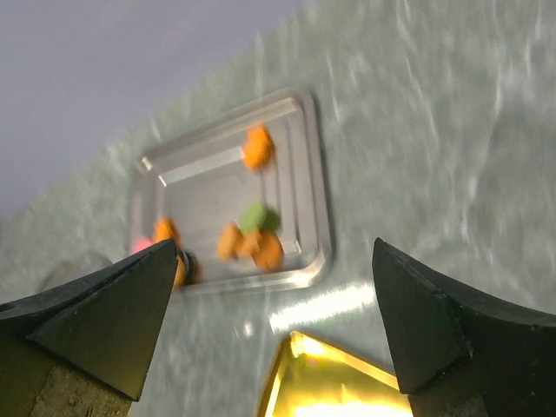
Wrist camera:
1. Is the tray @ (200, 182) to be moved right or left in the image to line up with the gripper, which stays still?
Right
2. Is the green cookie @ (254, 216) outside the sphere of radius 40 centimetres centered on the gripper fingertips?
No
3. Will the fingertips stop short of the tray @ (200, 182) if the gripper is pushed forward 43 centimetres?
No
